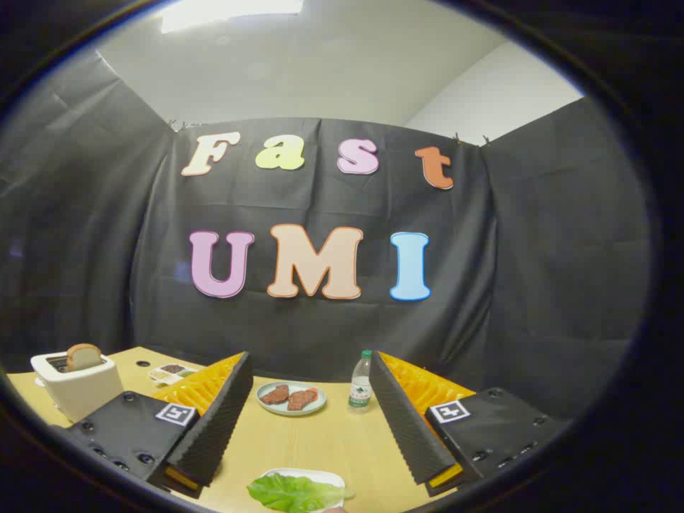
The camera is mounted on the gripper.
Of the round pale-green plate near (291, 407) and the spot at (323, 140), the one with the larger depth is the spot at (323, 140).
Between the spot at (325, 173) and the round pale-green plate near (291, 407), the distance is 100 cm.
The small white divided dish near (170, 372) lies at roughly 52 cm from the camera.
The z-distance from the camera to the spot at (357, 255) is 90 cm.
